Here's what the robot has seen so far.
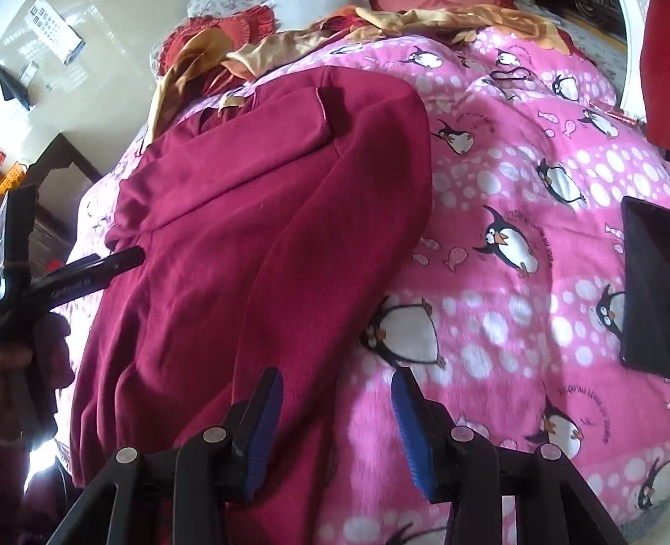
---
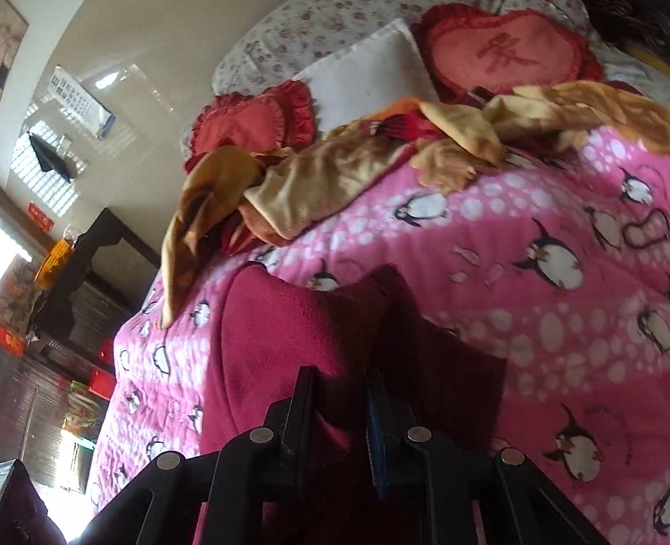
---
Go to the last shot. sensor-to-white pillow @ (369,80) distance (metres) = 0.565
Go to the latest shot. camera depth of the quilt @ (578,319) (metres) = 0.155
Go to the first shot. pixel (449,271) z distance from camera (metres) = 0.206
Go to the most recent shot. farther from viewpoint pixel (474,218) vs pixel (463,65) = pixel (463,65)
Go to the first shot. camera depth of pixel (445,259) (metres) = 0.212
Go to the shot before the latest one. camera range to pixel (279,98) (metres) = 0.319
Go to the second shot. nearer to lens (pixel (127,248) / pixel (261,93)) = pixel (261,93)
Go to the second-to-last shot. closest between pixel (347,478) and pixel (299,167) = pixel (347,478)
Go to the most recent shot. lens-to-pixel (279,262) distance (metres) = 0.338
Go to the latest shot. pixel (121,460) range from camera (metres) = 0.330
